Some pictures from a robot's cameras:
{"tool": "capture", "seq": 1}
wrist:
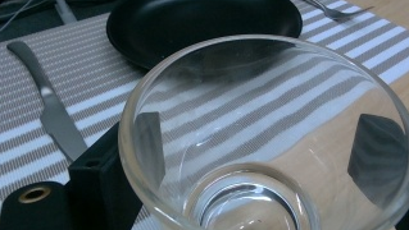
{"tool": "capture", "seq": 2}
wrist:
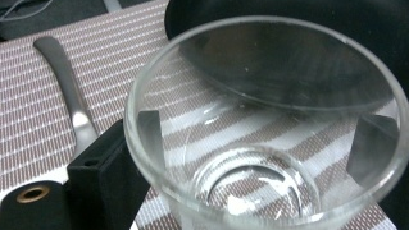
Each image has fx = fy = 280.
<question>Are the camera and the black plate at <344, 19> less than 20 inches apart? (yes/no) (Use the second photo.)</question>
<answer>yes</answer>
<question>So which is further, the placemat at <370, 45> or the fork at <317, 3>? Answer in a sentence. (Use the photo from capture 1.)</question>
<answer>Out of the placemat at <370, 45> and the fork at <317, 3>, the one further from the camera is the fork.</answer>
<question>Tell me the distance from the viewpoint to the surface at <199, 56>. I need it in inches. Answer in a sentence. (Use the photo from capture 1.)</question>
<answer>The surface at <199, 56> is at a depth of 4.0 inches.</answer>
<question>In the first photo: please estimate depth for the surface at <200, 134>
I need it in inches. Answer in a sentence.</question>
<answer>Looking through the camera, the surface at <200, 134> is about 5.0 inches away.</answer>
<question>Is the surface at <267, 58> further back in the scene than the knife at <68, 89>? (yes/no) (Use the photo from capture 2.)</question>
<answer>no</answer>
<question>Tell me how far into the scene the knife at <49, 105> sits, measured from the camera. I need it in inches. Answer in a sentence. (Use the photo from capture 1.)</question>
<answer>The depth of the knife at <49, 105> is 10.2 inches.</answer>
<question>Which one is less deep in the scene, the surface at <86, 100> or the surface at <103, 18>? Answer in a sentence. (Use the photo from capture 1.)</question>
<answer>In the comparison between the surface at <86, 100> and the surface at <103, 18>, the closer to the camera is the surface at <86, 100>.</answer>
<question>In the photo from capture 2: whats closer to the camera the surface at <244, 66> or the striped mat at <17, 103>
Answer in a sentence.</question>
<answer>Of the surface at <244, 66> and the striped mat at <17, 103>, the shallower in depth is the surface at <244, 66>.</answer>
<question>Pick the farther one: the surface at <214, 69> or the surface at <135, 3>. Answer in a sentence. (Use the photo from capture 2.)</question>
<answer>Of the two, the surface at <214, 69> and the surface at <135, 3>, the farther is the surface at <135, 3>.</answer>
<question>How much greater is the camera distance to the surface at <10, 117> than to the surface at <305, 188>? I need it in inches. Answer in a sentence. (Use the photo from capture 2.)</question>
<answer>Along the viewing axis, the surface at <10, 117> lies beyond the surface at <305, 188> by 2.9 inches.</answer>
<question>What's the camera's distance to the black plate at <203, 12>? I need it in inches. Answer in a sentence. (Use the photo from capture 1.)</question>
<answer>Along the camera's viewing axis, the black plate at <203, 12> is 13.9 inches out.</answer>
